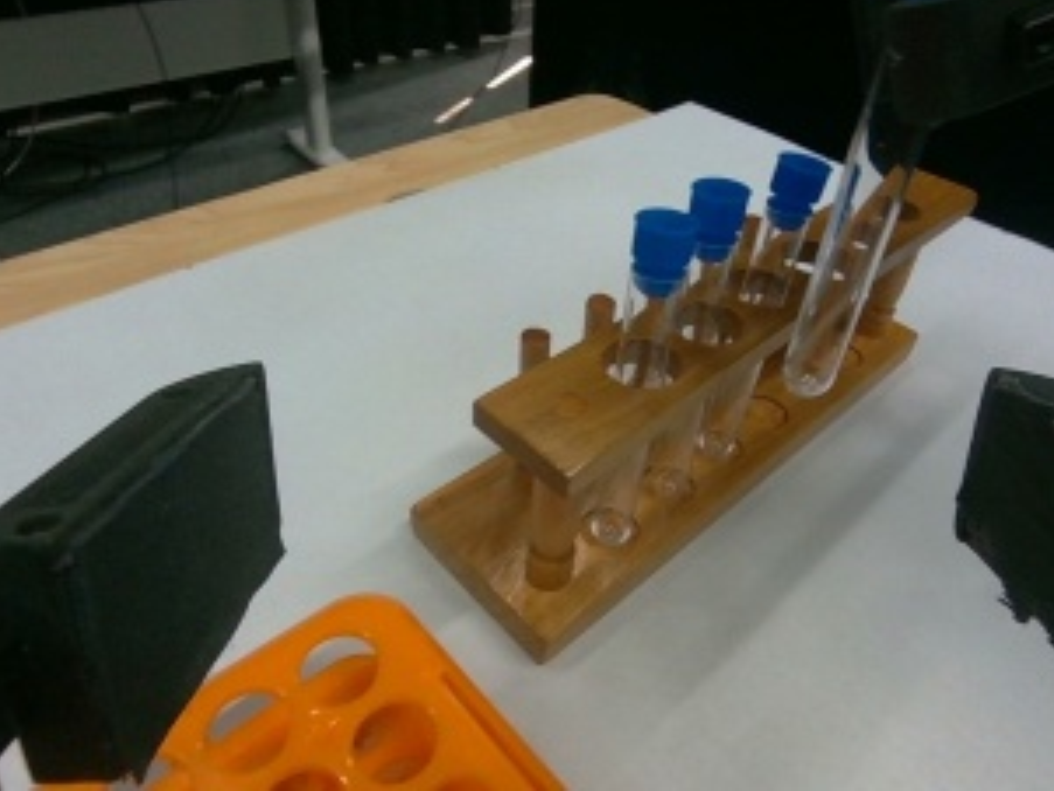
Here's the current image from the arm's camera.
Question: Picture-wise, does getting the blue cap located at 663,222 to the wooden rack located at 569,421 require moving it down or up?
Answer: Down

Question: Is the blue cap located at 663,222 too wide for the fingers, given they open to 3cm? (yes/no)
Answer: No

